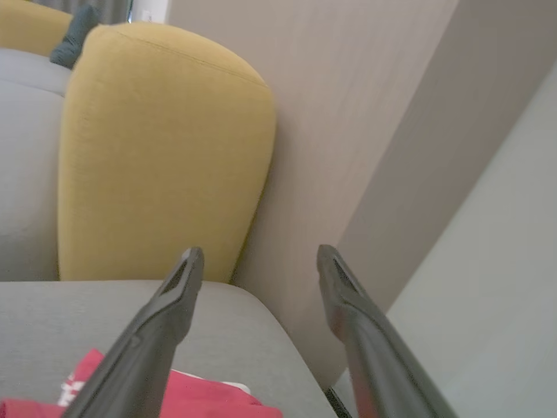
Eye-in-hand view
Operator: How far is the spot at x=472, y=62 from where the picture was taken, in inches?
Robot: 12.3 inches
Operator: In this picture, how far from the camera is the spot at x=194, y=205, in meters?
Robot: 0.428 meters
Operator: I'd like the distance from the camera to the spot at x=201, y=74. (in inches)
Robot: 14.5 inches
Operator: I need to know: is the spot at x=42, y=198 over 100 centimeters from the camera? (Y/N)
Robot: N
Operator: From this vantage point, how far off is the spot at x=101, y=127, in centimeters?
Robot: 34.5 centimeters
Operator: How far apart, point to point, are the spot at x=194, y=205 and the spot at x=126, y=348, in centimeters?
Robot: 38.0 centimeters
